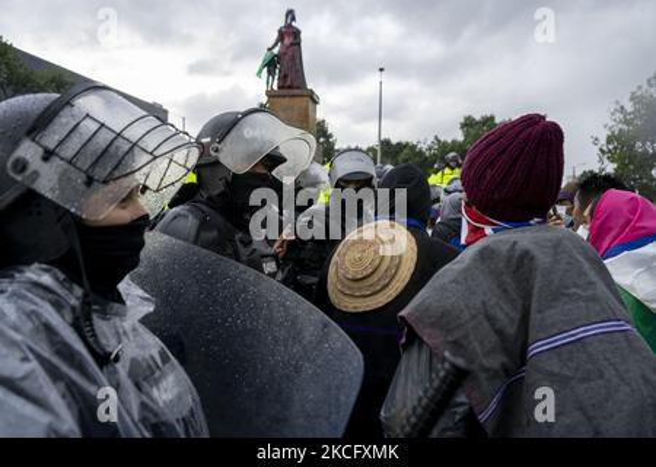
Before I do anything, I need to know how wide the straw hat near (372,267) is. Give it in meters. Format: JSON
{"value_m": 0.28}
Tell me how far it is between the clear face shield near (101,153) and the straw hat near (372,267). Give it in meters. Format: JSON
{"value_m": 0.99}
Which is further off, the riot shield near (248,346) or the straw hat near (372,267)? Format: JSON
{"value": "straw hat"}
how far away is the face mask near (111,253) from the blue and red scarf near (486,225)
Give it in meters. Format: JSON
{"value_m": 0.74}
